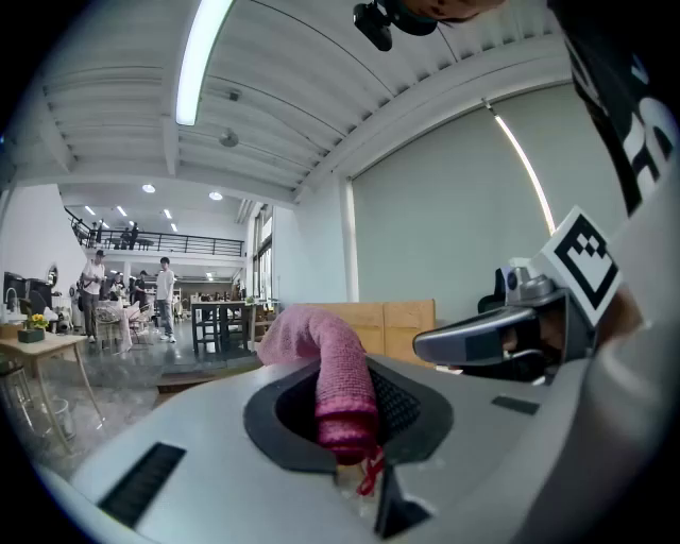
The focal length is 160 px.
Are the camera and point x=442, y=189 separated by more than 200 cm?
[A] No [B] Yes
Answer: [A] No
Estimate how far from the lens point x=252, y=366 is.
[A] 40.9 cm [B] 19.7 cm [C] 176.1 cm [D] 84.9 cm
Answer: [C] 176.1 cm
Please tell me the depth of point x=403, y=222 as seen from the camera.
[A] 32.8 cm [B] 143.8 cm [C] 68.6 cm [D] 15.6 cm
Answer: [B] 143.8 cm
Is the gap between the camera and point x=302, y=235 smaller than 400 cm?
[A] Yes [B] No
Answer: [A] Yes
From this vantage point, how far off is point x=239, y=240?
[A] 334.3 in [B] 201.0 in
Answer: [B] 201.0 in
